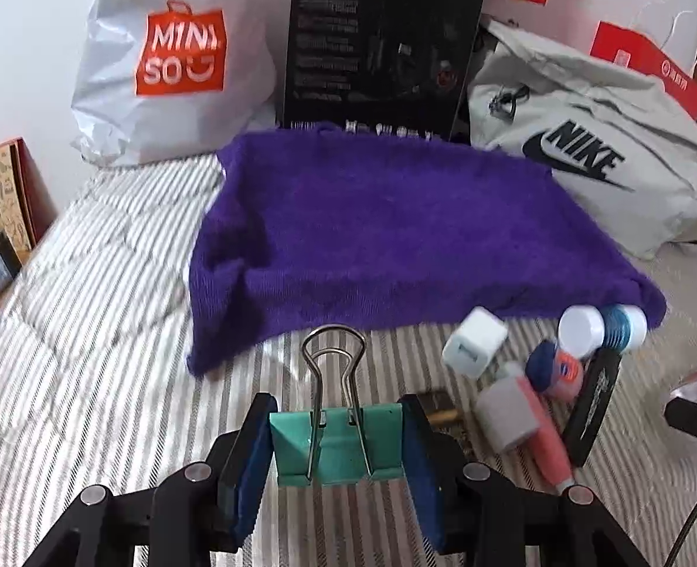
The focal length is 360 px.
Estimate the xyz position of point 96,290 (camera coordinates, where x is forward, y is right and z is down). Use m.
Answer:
(0.209, -0.177, 0.002)

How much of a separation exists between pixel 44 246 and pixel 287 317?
24.4cm

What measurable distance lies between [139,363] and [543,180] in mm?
408

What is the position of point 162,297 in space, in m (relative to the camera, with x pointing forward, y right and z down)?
(0.212, -0.121, 0.008)

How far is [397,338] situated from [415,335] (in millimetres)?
11

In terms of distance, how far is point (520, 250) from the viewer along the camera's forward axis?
0.937ft

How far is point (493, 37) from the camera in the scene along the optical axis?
1.071 ft

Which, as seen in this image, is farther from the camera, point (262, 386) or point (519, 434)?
point (262, 386)

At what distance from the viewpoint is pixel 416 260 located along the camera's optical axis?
0.256 meters

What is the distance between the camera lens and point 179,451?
0.145 m

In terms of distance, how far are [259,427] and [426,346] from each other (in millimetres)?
137

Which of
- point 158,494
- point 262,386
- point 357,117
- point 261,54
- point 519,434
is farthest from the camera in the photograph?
point 357,117

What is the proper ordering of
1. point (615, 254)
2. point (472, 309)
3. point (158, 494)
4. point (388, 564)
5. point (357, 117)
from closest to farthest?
point (158, 494), point (388, 564), point (472, 309), point (615, 254), point (357, 117)

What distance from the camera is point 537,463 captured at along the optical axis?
0.154 m

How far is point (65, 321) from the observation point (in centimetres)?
18.7

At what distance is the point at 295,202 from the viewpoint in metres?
0.289

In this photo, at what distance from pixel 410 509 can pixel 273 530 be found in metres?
0.062

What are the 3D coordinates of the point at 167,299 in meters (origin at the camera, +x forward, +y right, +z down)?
(0.212, -0.117, 0.009)

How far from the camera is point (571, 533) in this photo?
0.161 feet

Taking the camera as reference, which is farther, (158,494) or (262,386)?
(262,386)

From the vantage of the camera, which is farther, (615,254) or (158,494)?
(615,254)

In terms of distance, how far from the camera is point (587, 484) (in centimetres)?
14.7

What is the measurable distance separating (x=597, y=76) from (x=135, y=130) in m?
0.515
